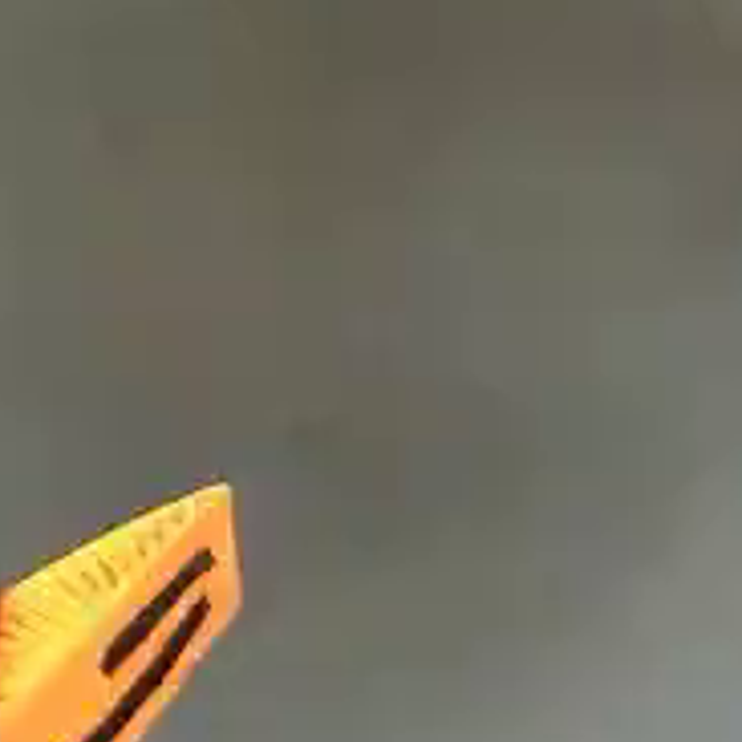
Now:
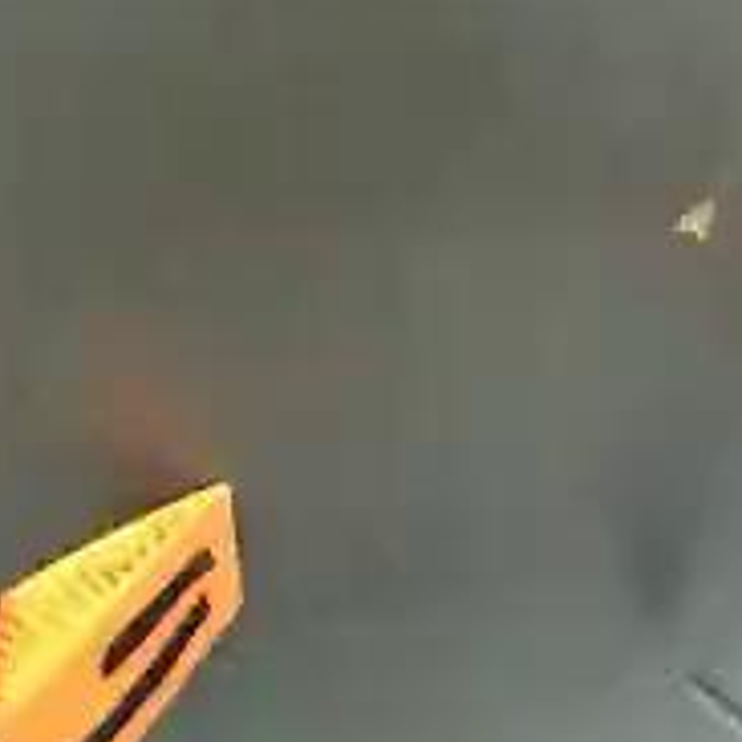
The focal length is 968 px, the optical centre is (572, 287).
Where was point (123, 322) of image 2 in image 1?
[416, 6]
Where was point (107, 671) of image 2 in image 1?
on the gripper
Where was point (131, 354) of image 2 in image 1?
[420, 42]
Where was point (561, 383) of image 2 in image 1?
out of view
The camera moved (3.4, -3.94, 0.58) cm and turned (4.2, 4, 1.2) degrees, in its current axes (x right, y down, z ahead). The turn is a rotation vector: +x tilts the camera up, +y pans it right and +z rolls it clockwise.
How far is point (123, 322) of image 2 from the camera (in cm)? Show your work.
Match in image 1: (416, 6)
Lens distortion: small
With the camera's turn undone = (416, 6) rotated by (-4.2, -4, -1.2) degrees = (344, 82)
Shift in y = 82 - 322 = -240 px
Pixels from centre = 82 - 287 = -205 px
Depth = (focal length * move down - pixels from centre * move ahead) / shift = (968 * (-3.94) - (-205) * 0.58) / (-240) = (-3813.92 - (-118.9)) / (-240) = -3695.02 / (-240) = 15.4 cm
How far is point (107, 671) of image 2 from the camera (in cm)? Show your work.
Match in image 1: it moves with the camera, so can't triangulate
Depth by eye ≈ 14.4 cm
